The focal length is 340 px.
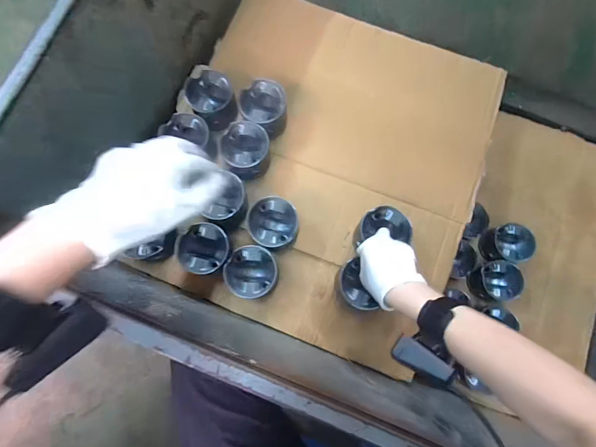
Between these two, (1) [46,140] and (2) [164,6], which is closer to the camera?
(1) [46,140]

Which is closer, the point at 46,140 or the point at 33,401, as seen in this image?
the point at 46,140

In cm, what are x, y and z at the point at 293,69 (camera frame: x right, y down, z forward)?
(-0.9, -32.4, 70.7)

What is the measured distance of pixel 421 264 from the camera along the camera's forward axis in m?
0.654

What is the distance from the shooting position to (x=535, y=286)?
777 mm

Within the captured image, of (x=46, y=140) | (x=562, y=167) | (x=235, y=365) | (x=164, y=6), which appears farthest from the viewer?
(x=562, y=167)

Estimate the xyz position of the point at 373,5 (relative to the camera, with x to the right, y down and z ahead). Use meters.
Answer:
(0.271, -0.783, 1.209)

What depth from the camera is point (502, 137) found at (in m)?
0.842

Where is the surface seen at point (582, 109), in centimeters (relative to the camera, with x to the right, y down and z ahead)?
(84.2, -33.8, 99.6)

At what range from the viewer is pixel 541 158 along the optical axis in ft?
2.702

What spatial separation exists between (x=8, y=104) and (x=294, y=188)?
1.431 feet

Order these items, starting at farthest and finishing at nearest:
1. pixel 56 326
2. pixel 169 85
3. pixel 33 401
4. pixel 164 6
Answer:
pixel 33 401 → pixel 169 85 → pixel 164 6 → pixel 56 326

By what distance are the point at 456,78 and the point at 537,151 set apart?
31.6cm

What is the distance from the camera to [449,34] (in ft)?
3.893

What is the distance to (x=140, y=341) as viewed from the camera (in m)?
0.327

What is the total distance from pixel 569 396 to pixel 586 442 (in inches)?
1.33

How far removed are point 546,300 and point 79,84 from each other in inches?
39.28

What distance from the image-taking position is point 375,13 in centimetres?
121.7

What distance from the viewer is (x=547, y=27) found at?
1080mm

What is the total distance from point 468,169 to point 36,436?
130.2 centimetres

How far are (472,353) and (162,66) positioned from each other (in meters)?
0.647

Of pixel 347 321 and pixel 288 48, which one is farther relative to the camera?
pixel 288 48

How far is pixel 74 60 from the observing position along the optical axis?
1.447 ft
